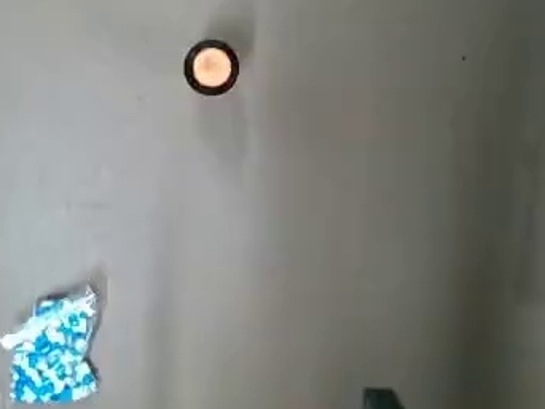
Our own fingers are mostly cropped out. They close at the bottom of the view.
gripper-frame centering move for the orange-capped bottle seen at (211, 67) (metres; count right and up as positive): -0.001, 0.110
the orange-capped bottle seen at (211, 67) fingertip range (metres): 0.357
